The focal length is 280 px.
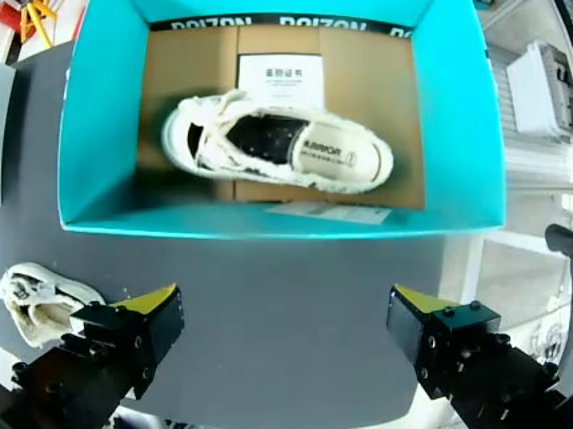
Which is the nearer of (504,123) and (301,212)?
(301,212)

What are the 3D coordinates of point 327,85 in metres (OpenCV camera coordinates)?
(0.053, -0.165, 0.335)

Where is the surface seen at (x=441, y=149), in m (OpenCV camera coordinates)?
(0.185, -0.074, 0.293)

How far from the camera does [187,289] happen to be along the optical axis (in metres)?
0.359

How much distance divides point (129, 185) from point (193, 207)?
0.097 meters

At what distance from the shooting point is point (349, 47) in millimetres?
326

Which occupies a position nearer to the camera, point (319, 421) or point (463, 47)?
point (463, 47)

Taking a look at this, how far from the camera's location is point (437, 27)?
24.9 centimetres

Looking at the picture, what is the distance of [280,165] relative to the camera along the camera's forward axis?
0.786ft

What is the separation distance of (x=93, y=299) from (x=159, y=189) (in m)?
0.213

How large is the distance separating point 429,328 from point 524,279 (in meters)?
1.582

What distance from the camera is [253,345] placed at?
0.367 meters

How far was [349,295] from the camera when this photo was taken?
1.182 ft

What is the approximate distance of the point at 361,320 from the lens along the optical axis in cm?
36.4

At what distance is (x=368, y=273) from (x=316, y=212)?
139 millimetres

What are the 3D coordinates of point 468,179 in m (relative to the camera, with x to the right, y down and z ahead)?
(0.187, -0.033, 0.245)

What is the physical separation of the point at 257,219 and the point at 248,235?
50 millimetres

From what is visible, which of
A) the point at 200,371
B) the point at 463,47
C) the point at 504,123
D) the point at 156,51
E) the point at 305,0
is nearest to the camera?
the point at 463,47

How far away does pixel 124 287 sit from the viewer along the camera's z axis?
0.359m

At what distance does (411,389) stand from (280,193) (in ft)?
1.304

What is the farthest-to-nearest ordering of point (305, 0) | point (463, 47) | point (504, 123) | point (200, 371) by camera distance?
1. point (504, 123)
2. point (200, 371)
3. point (305, 0)
4. point (463, 47)

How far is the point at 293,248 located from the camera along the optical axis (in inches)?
13.93

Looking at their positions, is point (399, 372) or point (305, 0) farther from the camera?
point (399, 372)
